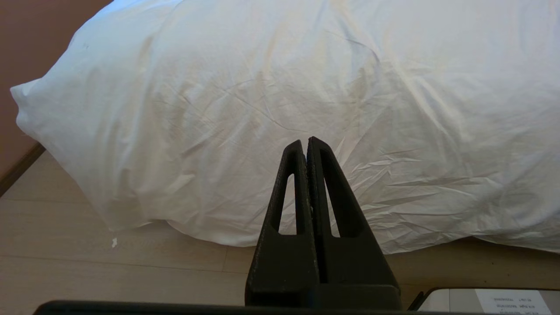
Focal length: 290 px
pixel column 34, row 43 behind pixel column 161, row 86 (depth) ... 27.9 inches
lens-to-pixel column 299, row 22 distance ... 17.7 inches
camera-to-pixel column 264, row 120 distance ... 17.4 inches
camera-to-pixel column 160, row 54 distance ... 17.6 inches
pixel column 250, row 222 range from camera ... 20.6 inches
